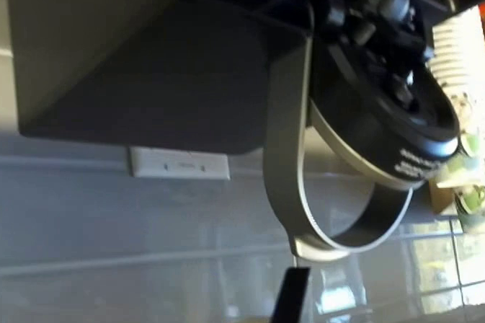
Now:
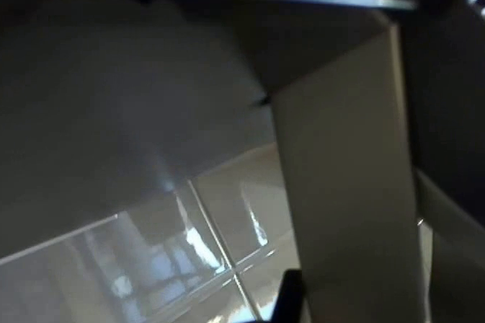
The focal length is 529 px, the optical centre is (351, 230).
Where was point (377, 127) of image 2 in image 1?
[296, 75]
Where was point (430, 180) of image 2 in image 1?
[314, 102]
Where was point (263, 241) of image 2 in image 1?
hidden
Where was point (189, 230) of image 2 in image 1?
hidden
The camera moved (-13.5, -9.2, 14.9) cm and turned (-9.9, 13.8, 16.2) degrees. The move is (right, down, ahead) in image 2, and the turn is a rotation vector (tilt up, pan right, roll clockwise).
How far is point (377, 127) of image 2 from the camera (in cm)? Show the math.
In image 1: (296, 75)
Lens distortion: small
Corrected for the turn = (296, 75) rotated by (9.9, -13.8, -16.2) degrees = (91, 0)
Parallax in x = 91 − 377 = -286 px
Pixels from centre = 91 − 351 = -260 px
Depth = (focal length × move right − pixels from centre × move ahead) / parallax = (529 × (-13.5) − (-260) × 14.9) / (-286) = (-7141.5 − (-3874)) / (-286) = -3267.5 / (-286) = 11.4 cm
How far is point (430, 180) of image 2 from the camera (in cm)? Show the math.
In image 1: (314, 102)
Lens distortion: small
Corrected for the turn = (314, 102) rotated by (9.9, -13.8, -16.2) degrees = (123, 27)
Parallax in x = 123 − 430 = -307 px
Pixels from centre = 123 − 351 = -228 px
Depth = (focal length × move right − pixels from centre × move ahead) / parallax = (529 × (-13.5) − (-228) × 14.9) / (-307) = (-7141.5 − (-3397.2)) / (-307) = -3744.3 / (-307) = 12.2 cm
